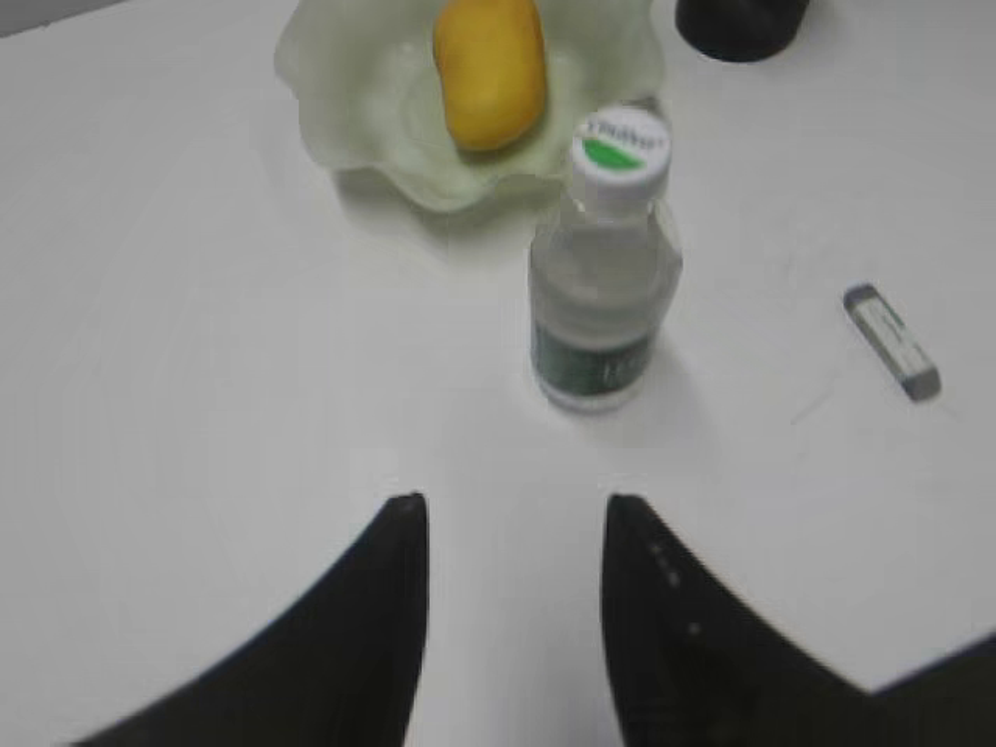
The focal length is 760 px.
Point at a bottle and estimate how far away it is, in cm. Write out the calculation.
Location: (603, 256)
Opposite edges: (536, 233), (676, 285)
Apparent size = √((676 − 536)² + (285 − 233)²) = 149 px
Actual size ≈ 5.5 cm
Depth = focal length × actual size ÷ apparent size = 760 × 5.5 ÷ 149 = 28.1 cm
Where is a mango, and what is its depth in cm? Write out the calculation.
Location: (486, 39)
Opposite edges: (441, 75), (545, 75)
Apparent size = 545 − 441 = 104 px
Actual size ≈ 5.7 cm
Depth = focal length × actual size ÷ apparent size = 760 × 5.7 ÷ 104 = 41.7 cm
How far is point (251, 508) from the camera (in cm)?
35.7
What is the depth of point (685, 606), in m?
0.085
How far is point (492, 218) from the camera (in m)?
0.422
